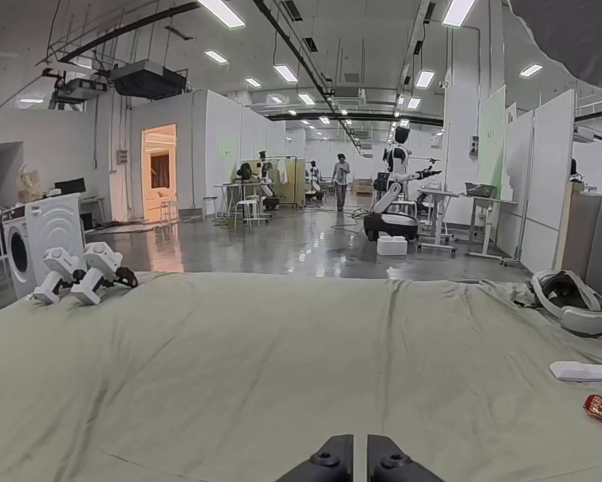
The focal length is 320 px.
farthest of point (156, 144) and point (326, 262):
Point (156, 144).
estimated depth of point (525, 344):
0.5 metres.
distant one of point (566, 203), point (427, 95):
Point (427, 95).
